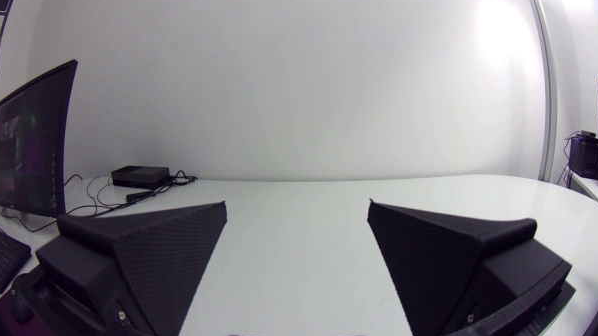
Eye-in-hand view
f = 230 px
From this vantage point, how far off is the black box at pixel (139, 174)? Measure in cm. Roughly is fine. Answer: It's 67cm away.
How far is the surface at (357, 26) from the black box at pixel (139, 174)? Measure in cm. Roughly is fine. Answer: Around 93cm.
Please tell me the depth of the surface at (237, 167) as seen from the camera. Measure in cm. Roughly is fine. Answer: 80cm or so.
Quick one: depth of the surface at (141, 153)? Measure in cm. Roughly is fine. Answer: The camera is 80cm from the surface at (141, 153).
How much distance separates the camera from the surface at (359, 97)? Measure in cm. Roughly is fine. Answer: It's about 73cm away.
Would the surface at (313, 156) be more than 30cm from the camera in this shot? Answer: Yes.
